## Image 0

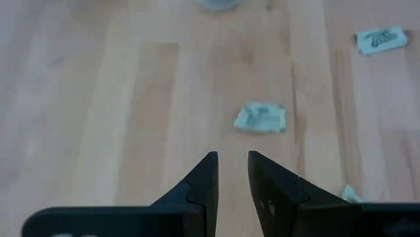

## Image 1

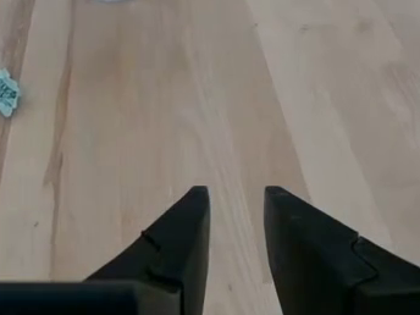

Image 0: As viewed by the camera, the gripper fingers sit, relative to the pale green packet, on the left.
